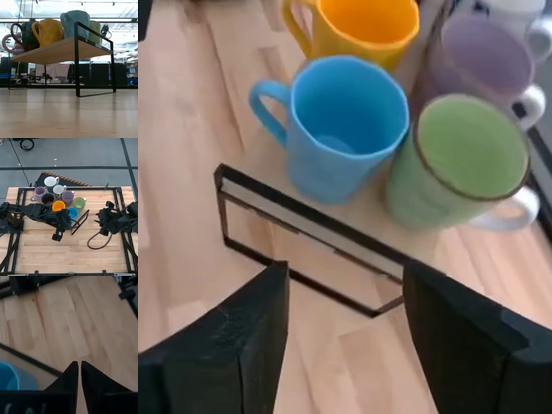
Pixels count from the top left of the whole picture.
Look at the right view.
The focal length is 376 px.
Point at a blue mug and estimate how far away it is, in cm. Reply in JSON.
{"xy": [336, 110], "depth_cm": 31.4}
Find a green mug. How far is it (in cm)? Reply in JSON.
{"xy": [460, 156], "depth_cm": 30.4}
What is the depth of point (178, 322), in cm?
41.8
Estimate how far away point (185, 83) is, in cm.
54.2
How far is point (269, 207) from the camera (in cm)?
31.4
